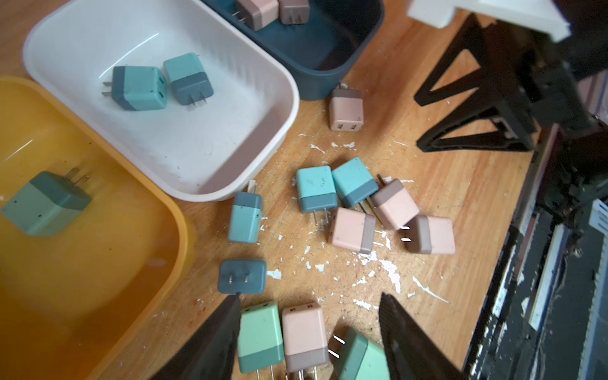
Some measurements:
The distance from the camera to pixel (x=158, y=158) exceeds that to pixel (x=199, y=364) by 7 inches.
Comparing pixel (x=503, y=180) and pixel (x=60, y=203), the more distant object is pixel (x=503, y=180).
The range from the camera to pixel (x=323, y=44) is 13 inches.
